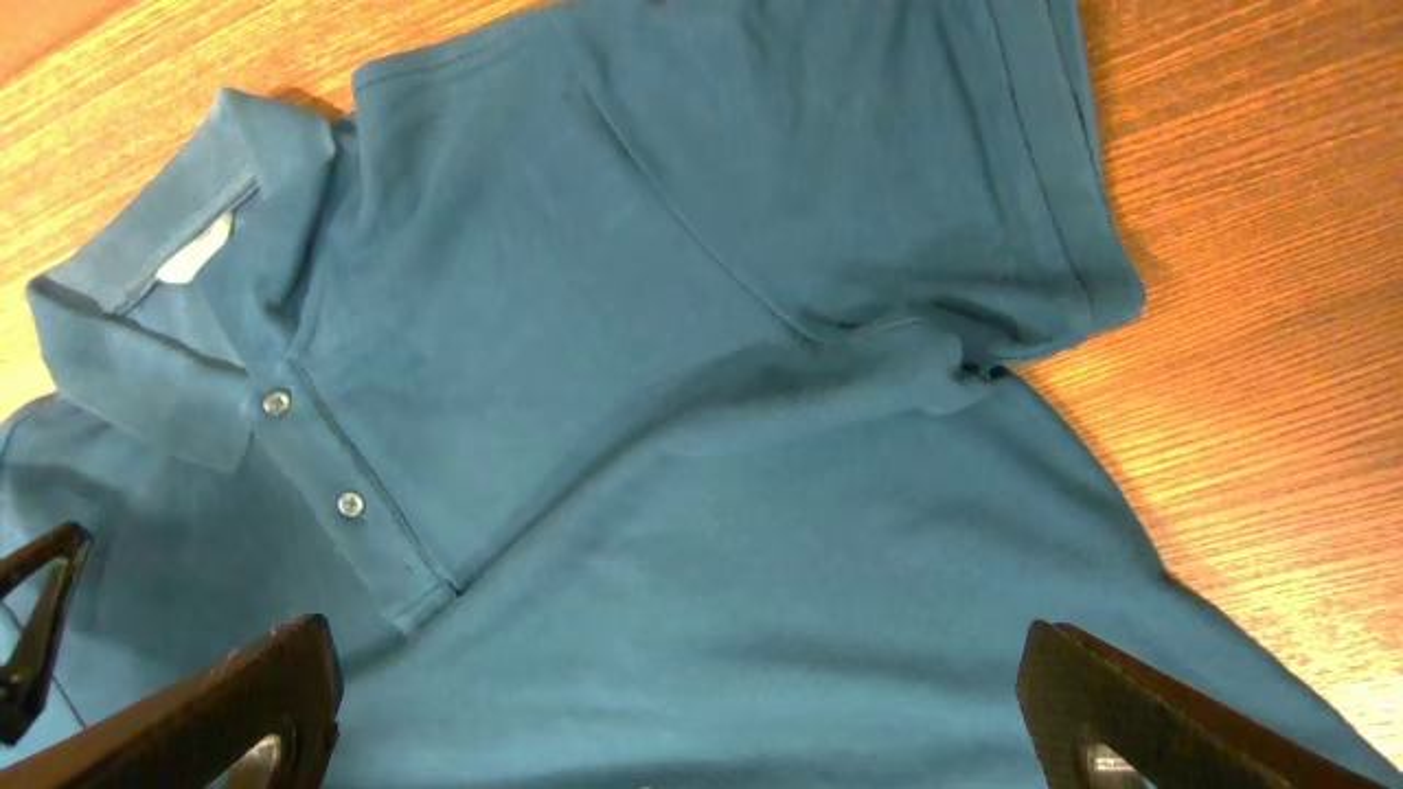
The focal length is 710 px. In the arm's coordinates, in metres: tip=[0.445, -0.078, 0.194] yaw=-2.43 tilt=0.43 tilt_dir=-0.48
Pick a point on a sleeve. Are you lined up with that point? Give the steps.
Sleeve: pixel (856, 134)
Going straight down, the gripper lands at: (779, 462)
Error right in the image ≈ 0.029 m
Error up in the image ≈ 0.132 m
Image right, in the arm's axes = (cos(yaw), sin(yaw)) = (cos(-2.43), sin(-2.43)) = (-0.757, -0.653)
Image up, in the arm's axes = (-sin(yaw), cos(yaw)) = (0.653, -0.757)
Move = error right × image right + error up × image up = 0.029 × (-0.757, -0.653) + 0.132 × (0.653, -0.757) = (0.064, -0.119) m
New position = tip + move = (0.445, -0.078) + (0.064, -0.119) = (0.509, -0.197) m
Distance to move = √(0.064² + (-0.119)²) = 0.135 m
Lined up (within 0.02 m)? 0.135 ≥ 0.02, so no
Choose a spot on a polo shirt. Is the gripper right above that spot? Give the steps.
Polo shirt: pixel (566, 406)
Going straight down, the gripper lands at: (779, 462)
Error right in the image ≈ -0.094 m
Error up in the image ≈ 0.021 m
Image right, in the arm's axes = (cos(yaw), sin(yaw)) = (cos(-2.43), sin(-2.43)) = (-0.757, -0.653)
Image up, in the arm's axes = (-sin(yaw), cos(yaw)) = (0.653, -0.757)
Move = error right × image right + error up × image up = -0.094 × (-0.757, -0.653) + 0.021 × (0.653, -0.757) = (0.085, 0.045) m
New position = tip + move = (0.445, -0.078) + (0.085, 0.045) = (0.530, -0.033) m
Distance to move = √(0.085² + 0.045²) = 0.096 m
Lined up (within 0.02 m)? 0.096 ≥ 0.02, so no
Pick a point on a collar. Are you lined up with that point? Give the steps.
Collar: pixel (167, 393)
Going straight down, the gripper lands at: (779, 462)
Error right in the image ≈ -0.307 m
Error up in the image ≈ 0.024 m
Image right, in the arm's axes = (cos(yaw), sin(yaw)) = (cos(-2.43), sin(-2.43)) = (-0.757, -0.653)
Image up, in the arm's axes = (-sin(yaw), cos(yaw)) = (0.653, -0.757)
Move = error right × image right + error up × image up = -0.307 × (-0.757, -0.653) + 0.024 × (0.653, -0.757) = (0.248, 0.182) m
New position = tip + move = (0.445, -0.078) + (0.248, 0.182) = (0.693, 0.104) m
Distance to move = √(0.248² + 0.182²) = 0.308 m
Lined up (within 0.02 m)? 0.308 ≥ 0.02, so no
